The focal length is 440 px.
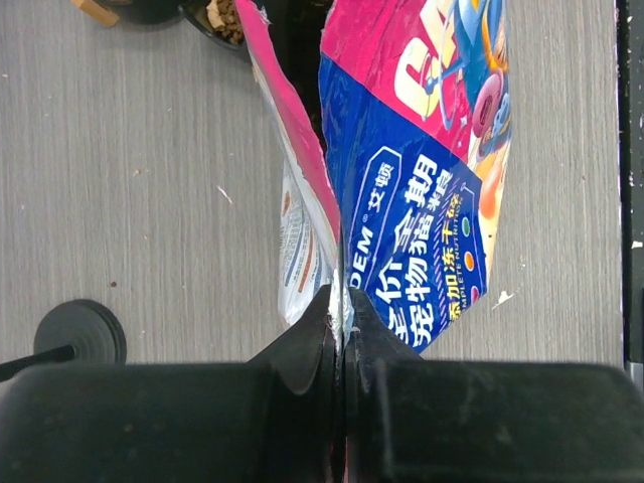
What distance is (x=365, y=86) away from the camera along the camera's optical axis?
12.5 centimetres

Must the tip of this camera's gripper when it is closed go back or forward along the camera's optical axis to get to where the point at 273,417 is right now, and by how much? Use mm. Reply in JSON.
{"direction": "back", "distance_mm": 105}

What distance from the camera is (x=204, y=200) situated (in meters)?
0.467

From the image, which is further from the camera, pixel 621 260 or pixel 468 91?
pixel 621 260

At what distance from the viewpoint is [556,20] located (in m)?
0.376

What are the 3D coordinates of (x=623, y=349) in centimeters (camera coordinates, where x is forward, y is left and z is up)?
(36.6, -26.7, -9.6)

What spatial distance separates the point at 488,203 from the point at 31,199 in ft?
1.677

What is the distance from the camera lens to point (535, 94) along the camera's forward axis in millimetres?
381

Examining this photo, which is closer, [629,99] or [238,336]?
[629,99]

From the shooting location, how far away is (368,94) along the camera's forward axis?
0.127m

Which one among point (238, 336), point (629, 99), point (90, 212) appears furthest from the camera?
point (90, 212)

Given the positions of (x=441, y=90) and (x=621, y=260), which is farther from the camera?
(x=621, y=260)

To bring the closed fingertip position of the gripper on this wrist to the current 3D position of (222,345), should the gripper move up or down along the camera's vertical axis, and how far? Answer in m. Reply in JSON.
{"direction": "down", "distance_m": 0.090}

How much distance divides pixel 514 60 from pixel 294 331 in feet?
1.261

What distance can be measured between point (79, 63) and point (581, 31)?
1.716ft

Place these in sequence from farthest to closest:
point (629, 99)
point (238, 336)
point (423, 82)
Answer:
point (238, 336), point (629, 99), point (423, 82)

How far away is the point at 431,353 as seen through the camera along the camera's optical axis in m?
0.404

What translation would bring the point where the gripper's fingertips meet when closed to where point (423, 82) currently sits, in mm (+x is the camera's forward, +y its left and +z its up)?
(0, -29, 74)

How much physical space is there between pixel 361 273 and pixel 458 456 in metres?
0.124

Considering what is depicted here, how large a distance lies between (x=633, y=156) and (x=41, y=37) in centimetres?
63.8

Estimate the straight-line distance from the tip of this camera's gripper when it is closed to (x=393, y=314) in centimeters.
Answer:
3.6

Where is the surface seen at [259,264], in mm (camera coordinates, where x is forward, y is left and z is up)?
(450, 64, -23)

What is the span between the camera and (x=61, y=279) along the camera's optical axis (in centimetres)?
51.4

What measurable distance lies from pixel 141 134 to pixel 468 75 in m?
0.408

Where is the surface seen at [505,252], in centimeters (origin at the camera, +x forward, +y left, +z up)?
(38.8, -16.8, -1.0)

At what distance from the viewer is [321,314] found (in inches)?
4.56

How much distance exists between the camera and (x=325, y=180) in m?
0.120
